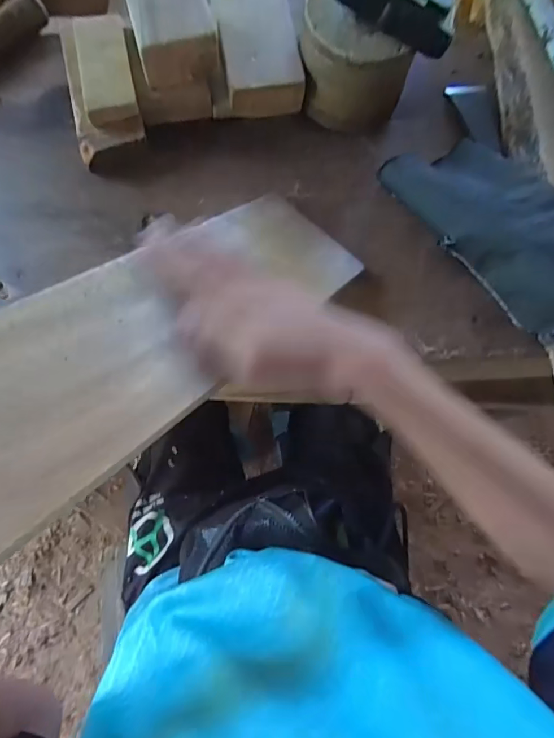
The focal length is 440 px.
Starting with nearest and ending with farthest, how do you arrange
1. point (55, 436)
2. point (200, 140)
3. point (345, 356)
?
point (55, 436) < point (345, 356) < point (200, 140)

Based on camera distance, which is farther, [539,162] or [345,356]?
[539,162]

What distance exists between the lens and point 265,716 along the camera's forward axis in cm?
21.0

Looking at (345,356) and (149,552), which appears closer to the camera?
(345,356)

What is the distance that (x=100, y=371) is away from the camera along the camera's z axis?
0.733ft

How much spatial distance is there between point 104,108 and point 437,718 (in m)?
0.458

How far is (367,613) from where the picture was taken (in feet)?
0.851

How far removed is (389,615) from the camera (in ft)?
0.832

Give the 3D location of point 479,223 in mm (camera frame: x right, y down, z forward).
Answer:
(158, -114, 360)

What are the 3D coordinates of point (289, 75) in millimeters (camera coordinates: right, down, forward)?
(10, -251, 385)

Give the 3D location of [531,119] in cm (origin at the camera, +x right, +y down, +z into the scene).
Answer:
(23.3, -22.9, 42.6)

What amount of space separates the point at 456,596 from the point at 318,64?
1.075 metres

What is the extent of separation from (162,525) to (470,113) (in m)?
0.519

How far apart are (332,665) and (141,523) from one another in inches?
11.97

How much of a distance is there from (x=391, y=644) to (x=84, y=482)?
0.177 m

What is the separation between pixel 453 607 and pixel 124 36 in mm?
1174

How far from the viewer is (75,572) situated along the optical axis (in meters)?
1.000

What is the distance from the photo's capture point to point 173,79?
37.4 centimetres

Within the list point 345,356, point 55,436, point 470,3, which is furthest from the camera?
point 470,3

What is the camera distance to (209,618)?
0.326m

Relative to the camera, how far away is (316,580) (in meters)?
0.305

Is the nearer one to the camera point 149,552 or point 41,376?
point 41,376

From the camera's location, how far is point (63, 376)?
21.4 centimetres
